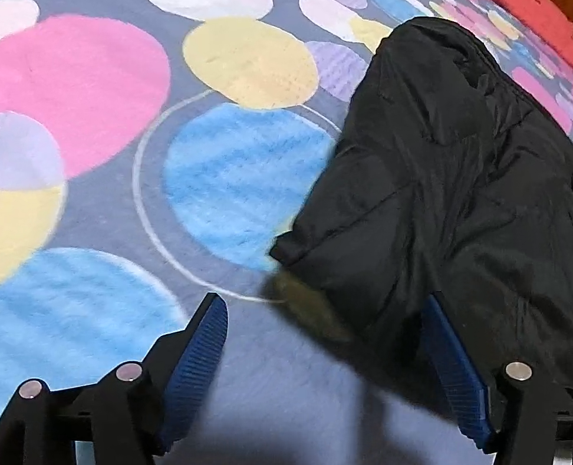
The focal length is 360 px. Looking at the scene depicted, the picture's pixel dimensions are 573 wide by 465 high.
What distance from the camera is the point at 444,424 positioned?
14.3 centimetres

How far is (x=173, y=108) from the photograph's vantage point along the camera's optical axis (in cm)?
18.4

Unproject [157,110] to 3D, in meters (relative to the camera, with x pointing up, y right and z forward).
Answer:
(0.064, -0.071, 0.180)

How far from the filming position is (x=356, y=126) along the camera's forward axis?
0.538 feet

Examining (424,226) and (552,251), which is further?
(552,251)

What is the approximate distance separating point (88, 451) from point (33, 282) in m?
0.067

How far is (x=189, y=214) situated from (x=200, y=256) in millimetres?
21

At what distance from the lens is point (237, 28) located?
9.60 inches

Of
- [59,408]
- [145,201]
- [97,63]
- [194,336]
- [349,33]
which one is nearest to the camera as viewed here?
[59,408]

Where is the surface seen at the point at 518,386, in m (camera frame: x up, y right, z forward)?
(-0.035, 0.049, 0.061)

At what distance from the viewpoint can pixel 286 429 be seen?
0.125 metres

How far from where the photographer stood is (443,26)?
219 millimetres

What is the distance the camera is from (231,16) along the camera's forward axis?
0.820 ft

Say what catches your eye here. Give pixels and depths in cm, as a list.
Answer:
- bed (49, 157): 14.3 cm

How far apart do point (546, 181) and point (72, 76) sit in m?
0.297

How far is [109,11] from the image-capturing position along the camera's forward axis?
205 mm

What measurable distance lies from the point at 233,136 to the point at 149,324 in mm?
109

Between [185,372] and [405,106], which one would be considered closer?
[185,372]
